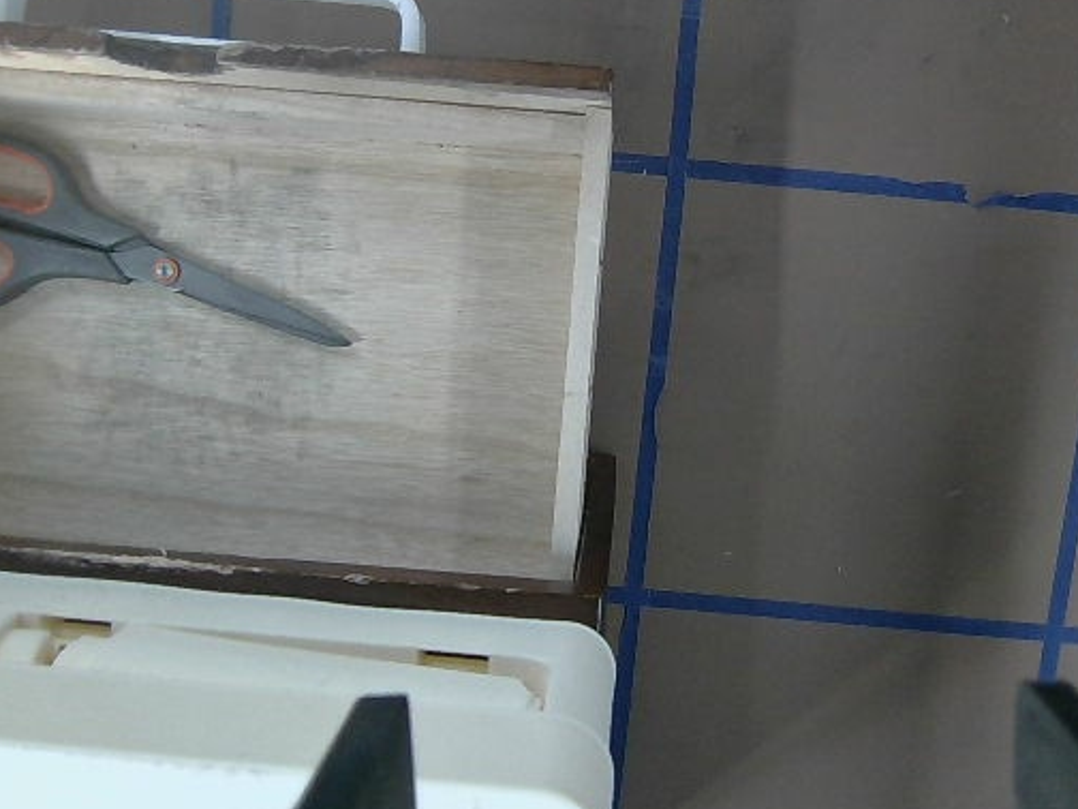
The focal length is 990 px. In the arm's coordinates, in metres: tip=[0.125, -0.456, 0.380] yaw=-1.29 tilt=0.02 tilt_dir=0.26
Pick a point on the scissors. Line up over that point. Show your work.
Scissors: pixel (116, 249)
Going straight down, the gripper lands at: (662, 401)
Offset right in the image ~ -0.224 m
Offset up in the image ~ 0.084 m
Image right, in the arm's axes = (cos(yaw), sin(yaw)) = (cos(-1.29), sin(-1.29)) = (0.277, -0.961)
Image up, in the arm's axes = (-sin(yaw), cos(yaw)) = (0.961, 0.277)
Move = offset right * image right + offset up * image up = -0.224 * (0.277, -0.961) + 0.084 * (0.961, 0.277) = (0.019, 0.239) m
New position = tip + move = (0.125, -0.456) + (0.019, 0.239) = (0.144, -0.217) m
Distance to move = sqrt(0.019**2 + 0.239**2) = 0.240 m
Lined up already (within 0.02 m)? 0.240 >= 0.02, so no
